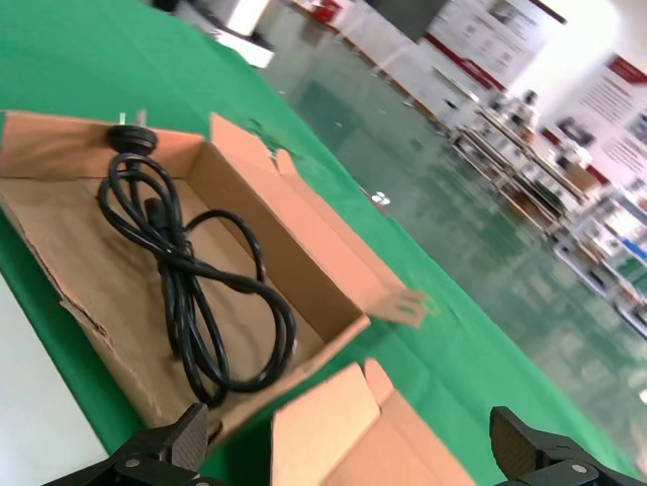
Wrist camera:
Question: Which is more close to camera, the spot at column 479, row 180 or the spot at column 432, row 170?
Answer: Going with the spot at column 432, row 170.

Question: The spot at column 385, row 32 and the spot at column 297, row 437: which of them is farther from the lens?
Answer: The spot at column 385, row 32 is deeper.

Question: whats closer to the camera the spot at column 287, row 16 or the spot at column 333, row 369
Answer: The spot at column 333, row 369 is nearer.

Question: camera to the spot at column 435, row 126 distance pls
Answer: Depth: 648 cm.

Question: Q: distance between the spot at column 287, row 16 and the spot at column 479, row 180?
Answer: I get 401 cm.

